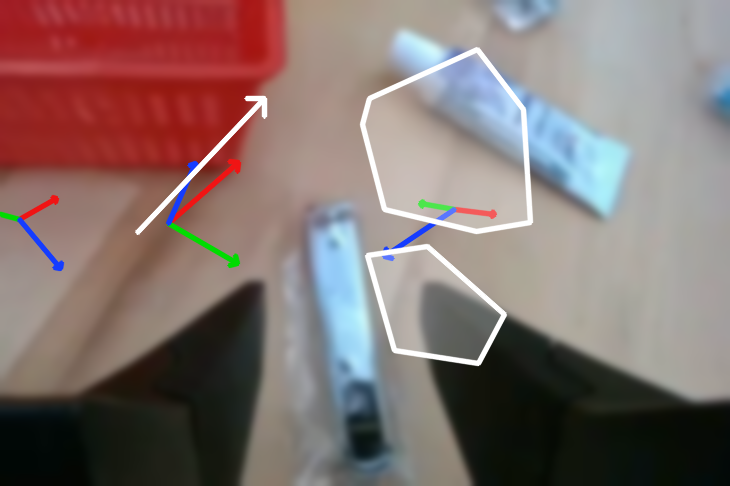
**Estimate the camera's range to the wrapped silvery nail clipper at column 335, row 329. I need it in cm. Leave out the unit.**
14.0

